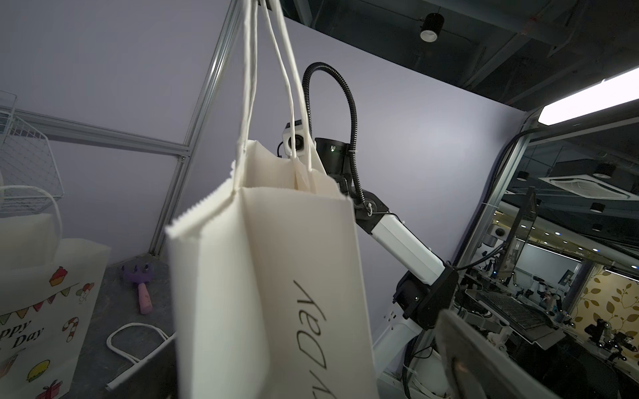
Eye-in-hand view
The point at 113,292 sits 61.8 cm from the camera.
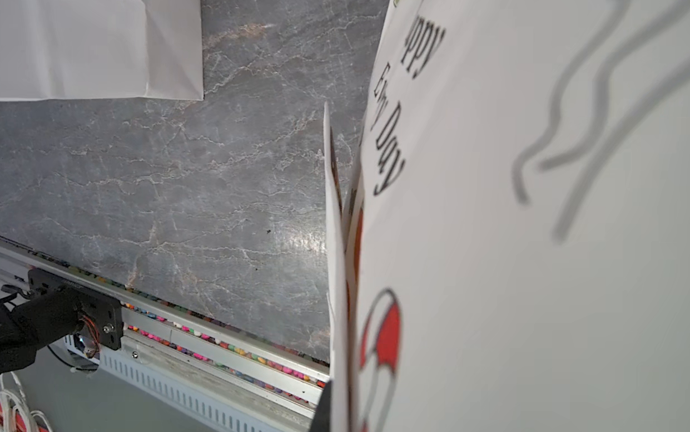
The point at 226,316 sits 43.3 cm from the camera.
